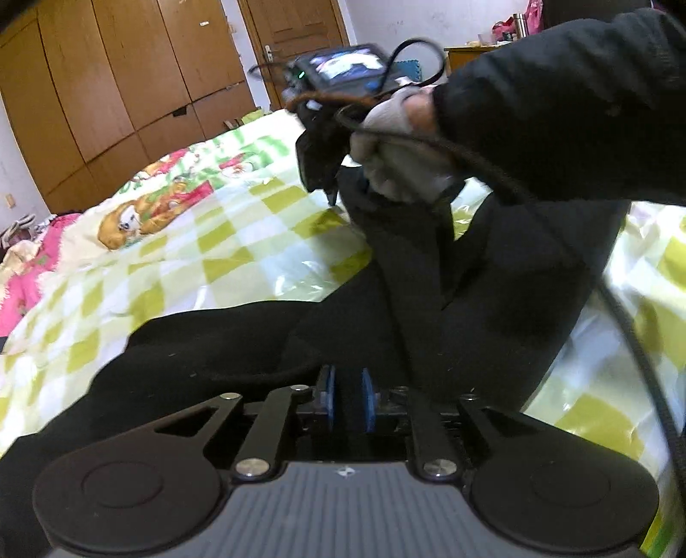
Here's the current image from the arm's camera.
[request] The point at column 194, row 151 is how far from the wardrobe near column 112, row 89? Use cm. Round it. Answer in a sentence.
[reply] Between the wardrobe near column 112, row 89 and the point at column 194, row 151, the distance is 141 centimetres.
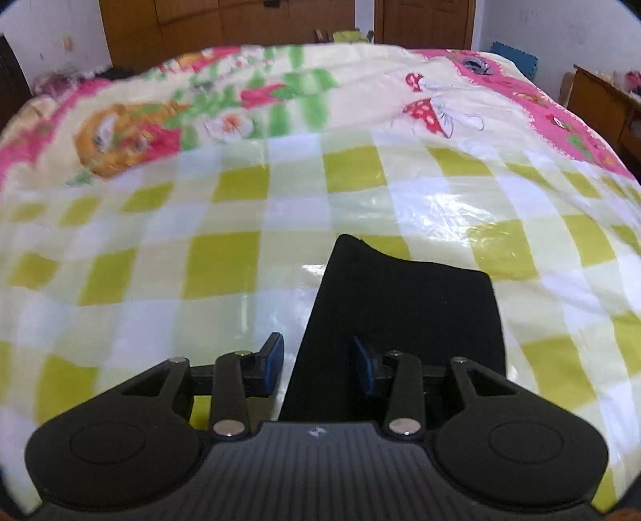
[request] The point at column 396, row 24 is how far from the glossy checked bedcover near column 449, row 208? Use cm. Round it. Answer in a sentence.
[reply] Between the glossy checked bedcover near column 449, row 208 and the point at column 396, row 24, the distance is 251 centimetres.
